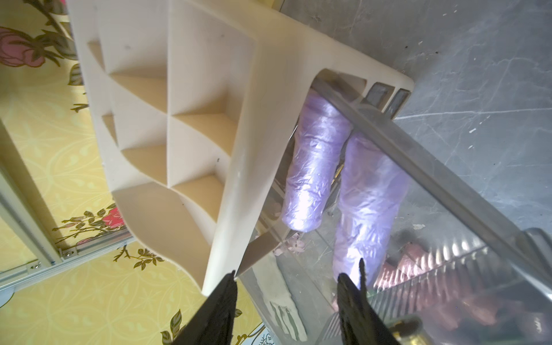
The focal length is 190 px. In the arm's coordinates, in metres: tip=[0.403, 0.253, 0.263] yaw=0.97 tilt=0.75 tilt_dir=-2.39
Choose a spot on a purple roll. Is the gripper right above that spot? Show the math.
Purple roll: at (323, 132)
Where the gripper would land: (339, 231)
Offset right in the image ≈ -0.016 m
Offset up in the image ≈ 0.063 m
Image right, in the arm's axes = (cos(yaw), sin(yaw)) = (cos(0.97), sin(0.97)) = (0.565, 0.825)
Image up, in the arm's axes = (-sin(yaw), cos(yaw)) = (-0.825, 0.565)
Move = offset right × image right + offset up × image up = -0.016 × (0.565, 0.825) + 0.063 × (-0.825, 0.565) = (-0.061, 0.022) m
Target = tip + move = (0.403, 0.253) + (-0.061, 0.022) = (0.342, 0.275) m
Length of the move = √((-0.061)² + 0.022²) = 0.065 m
Lined up (within 0.02 m)? 0.065 ≥ 0.02, so no
